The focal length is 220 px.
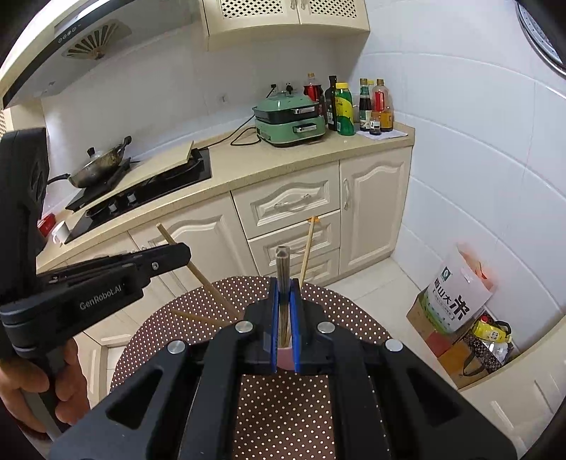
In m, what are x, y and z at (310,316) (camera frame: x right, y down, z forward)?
(0.012, 0.037, 0.088)

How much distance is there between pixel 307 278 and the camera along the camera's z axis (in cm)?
108.0

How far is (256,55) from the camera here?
33.59 inches

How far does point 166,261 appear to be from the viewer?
136mm

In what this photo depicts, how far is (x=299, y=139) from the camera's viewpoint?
2.553ft

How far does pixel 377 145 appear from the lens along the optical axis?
2.467 feet

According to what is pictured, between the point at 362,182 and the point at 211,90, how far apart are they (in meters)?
0.872

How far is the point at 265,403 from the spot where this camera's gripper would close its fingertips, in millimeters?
253

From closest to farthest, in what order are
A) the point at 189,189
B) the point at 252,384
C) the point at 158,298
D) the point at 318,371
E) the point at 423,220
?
1. the point at 318,371
2. the point at 252,384
3. the point at 189,189
4. the point at 158,298
5. the point at 423,220

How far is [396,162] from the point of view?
83.2 centimetres

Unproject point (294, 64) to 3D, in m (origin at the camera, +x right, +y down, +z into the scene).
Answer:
(0.066, -0.900, 0.932)

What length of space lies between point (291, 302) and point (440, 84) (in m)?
0.921

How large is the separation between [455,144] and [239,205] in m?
0.843

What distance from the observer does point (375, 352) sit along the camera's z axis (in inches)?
2.62

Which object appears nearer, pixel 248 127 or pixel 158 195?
pixel 158 195

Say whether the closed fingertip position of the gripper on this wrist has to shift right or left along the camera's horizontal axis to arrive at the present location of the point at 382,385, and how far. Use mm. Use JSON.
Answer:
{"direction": "right", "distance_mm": 33}

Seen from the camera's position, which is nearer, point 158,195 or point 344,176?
point 158,195

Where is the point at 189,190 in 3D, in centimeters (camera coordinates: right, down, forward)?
(-30.0, -13.1, 65.6)

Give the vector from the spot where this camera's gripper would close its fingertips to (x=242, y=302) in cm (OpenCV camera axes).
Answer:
(-7.9, 10.4, 28.0)

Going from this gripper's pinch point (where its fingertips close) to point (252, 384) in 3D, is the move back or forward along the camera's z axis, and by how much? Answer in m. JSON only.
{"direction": "forward", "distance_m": 0.148}

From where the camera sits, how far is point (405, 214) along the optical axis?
3.385 ft

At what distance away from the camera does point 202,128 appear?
39.98 inches

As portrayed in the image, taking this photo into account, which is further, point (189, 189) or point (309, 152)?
point (309, 152)

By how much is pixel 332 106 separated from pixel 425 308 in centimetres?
99.0

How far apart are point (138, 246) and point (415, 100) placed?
1238mm

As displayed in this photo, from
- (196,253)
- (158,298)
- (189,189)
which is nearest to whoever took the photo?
(189,189)

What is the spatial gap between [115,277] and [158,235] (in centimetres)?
69.6
